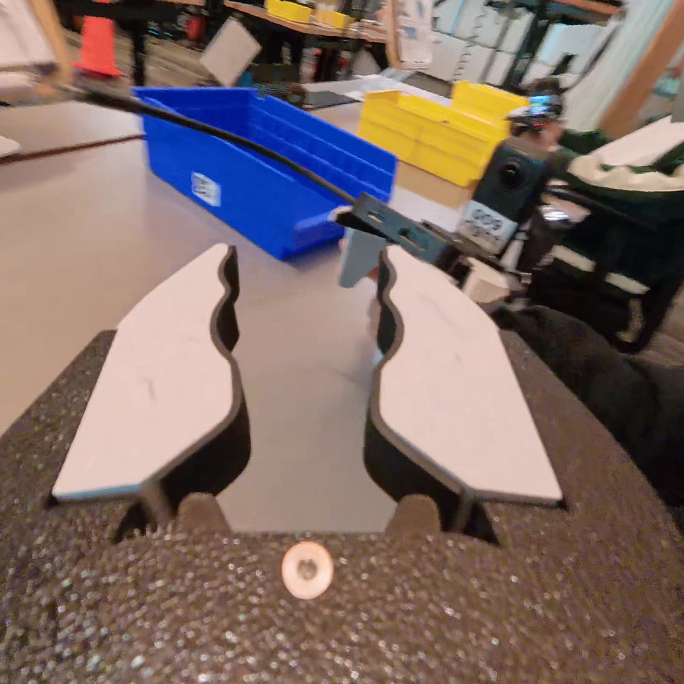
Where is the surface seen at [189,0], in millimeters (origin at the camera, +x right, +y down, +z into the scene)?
(-747, -1670, 1751)

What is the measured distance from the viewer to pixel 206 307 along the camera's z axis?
9.5 cm

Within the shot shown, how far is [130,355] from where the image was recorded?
8.2 cm

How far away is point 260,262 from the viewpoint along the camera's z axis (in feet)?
1.472

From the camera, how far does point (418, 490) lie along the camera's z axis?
0.074 m

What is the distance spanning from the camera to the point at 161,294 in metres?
0.098

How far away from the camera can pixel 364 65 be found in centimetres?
389.1

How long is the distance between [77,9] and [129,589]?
2.301 meters

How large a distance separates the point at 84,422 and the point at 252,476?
22.2 cm

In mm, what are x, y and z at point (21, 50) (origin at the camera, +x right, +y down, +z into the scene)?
(-354, -322, 389)

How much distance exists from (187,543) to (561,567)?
0.047 m

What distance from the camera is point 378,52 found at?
4055 mm

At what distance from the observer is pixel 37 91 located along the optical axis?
1.355ft

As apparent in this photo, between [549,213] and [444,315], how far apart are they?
1.040 metres

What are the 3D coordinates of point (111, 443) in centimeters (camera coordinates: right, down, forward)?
(-3.8, 1.6, 6.8)

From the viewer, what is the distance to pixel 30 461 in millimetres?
64

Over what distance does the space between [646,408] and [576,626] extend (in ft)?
1.295
